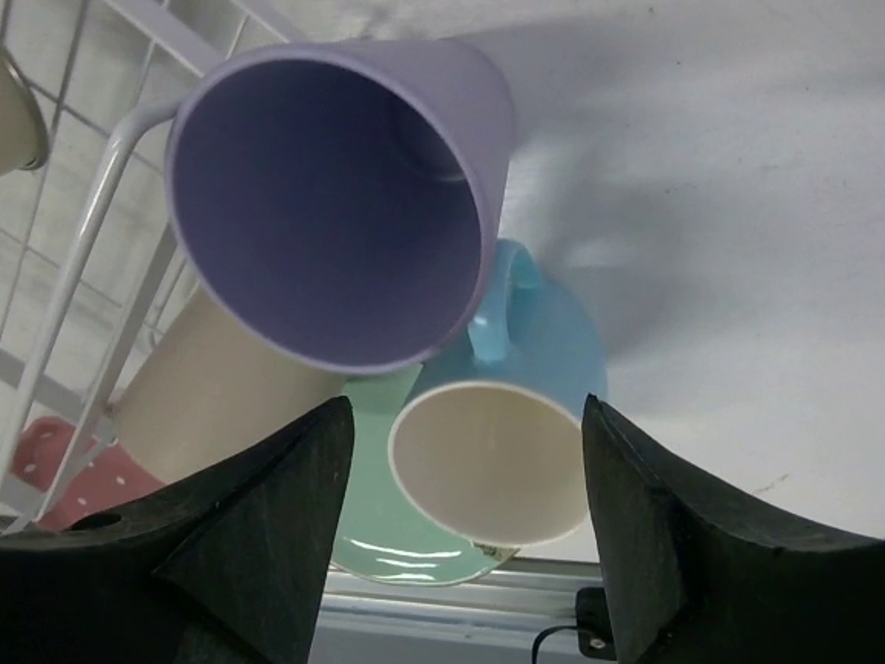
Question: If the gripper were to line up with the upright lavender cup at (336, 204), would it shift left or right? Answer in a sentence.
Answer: Horizontally, the upright lavender cup at (336, 204) is offset from the gripper to the left.

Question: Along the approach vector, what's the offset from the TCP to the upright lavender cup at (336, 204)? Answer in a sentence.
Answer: Projected onto the approach axis, the distance from the fingertips to the upright lavender cup at (336, 204) comes to 9.1 cm.

